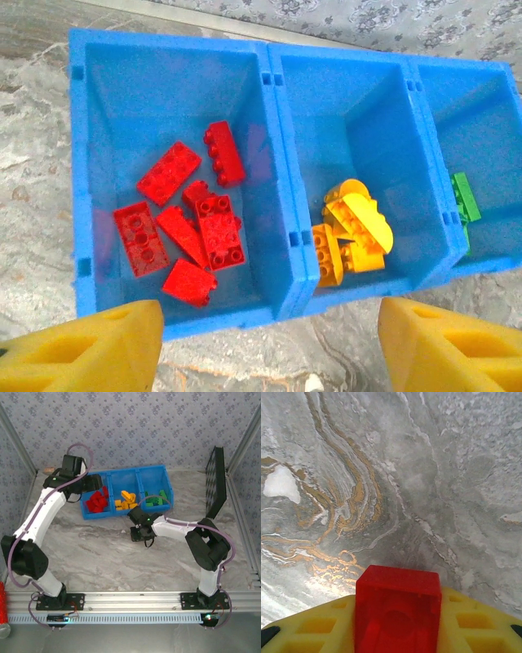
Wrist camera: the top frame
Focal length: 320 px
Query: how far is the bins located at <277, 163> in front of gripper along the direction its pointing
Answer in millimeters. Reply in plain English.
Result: The bins located at <277, 163> lies ahead of the gripper tips, along the gripper axis, by 171 millimeters.
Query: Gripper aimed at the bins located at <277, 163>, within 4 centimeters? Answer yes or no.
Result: yes
